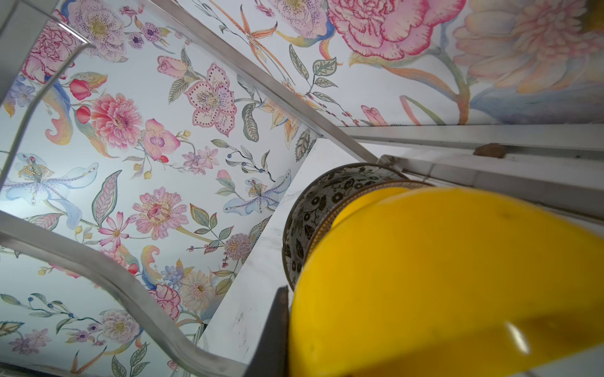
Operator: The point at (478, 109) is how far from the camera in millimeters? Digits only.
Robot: 223
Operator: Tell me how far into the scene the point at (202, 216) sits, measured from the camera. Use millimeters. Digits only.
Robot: 654
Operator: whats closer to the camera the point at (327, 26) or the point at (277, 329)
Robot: point at (277, 329)
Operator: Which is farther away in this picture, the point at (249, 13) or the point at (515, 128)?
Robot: point at (249, 13)
